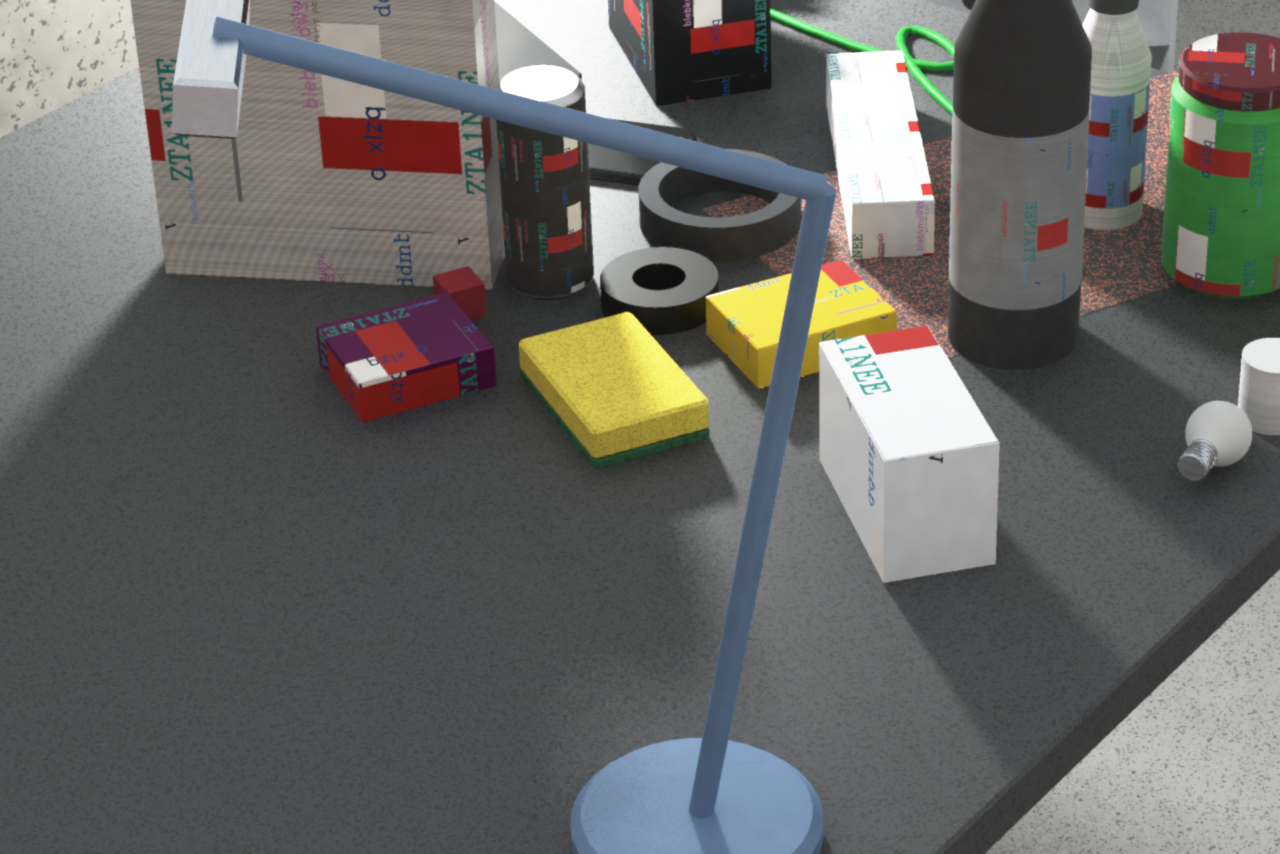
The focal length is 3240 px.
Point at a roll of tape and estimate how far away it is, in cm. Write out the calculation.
Location: (659, 288)
Edges: (600, 291), (718, 291)
Span in the image = 718 - 600 = 118 px
Actual span ≈ 7.0 cm
Distance from the camera = focal length × actual span / span in the image = 3240 × 7.0 / 118 = 192.2 cm
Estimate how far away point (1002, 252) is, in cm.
182.1
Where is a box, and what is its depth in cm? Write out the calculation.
Location: (406, 356)
Edges: (329, 377), (483, 335)
Span in the image = √((483 - 329)² + (377 - 335)²) = 160 px
Actual span ≈ 9.1 cm
Distance from the camera = focal length × actual span / span in the image = 3240 × 9.1 / 160 = 184.3 cm
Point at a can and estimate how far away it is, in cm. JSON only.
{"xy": [545, 192], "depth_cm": 190.1}
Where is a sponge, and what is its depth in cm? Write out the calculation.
Location: (613, 390)
Edges: (546, 407), (681, 370)
Span in the image = √((681 - 546)² + (407 - 370)²) = 140 px
Actual span ≈ 7.9 cm
Distance from the camera = focal length × actual span / span in the image = 3240 × 7.9 / 140 = 182.8 cm
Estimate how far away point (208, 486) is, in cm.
178.9
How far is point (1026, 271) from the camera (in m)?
1.826
